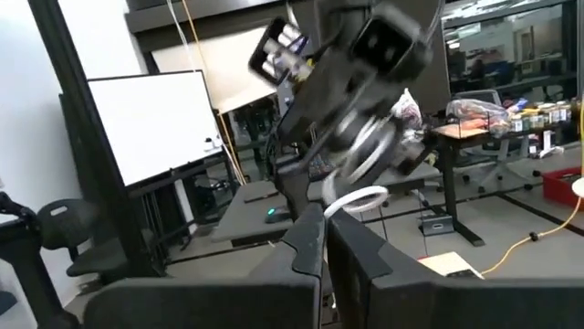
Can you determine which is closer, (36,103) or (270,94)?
(36,103)

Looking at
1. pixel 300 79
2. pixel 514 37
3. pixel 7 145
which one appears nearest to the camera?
pixel 300 79

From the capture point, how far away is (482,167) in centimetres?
339.4

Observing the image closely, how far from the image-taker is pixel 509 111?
2096 millimetres

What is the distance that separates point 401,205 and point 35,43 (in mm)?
3755

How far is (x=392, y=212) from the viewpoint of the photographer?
118.83 inches

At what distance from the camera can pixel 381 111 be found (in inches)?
9.66

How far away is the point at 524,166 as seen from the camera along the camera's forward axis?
3.309m

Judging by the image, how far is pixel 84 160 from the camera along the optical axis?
2572mm

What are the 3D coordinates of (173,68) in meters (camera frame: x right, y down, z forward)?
(-1.356, -1.068, 3.214)

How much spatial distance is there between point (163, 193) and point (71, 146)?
90.4cm

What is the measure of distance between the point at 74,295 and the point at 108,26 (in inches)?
99.95

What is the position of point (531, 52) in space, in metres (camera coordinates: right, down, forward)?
(2.840, -1.371, 3.542)

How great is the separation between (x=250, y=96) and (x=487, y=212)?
8.783ft

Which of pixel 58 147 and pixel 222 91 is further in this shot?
pixel 222 91

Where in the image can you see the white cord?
(339, 206)

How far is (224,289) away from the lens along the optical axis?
3.5 centimetres

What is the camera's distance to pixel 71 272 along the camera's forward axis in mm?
1697
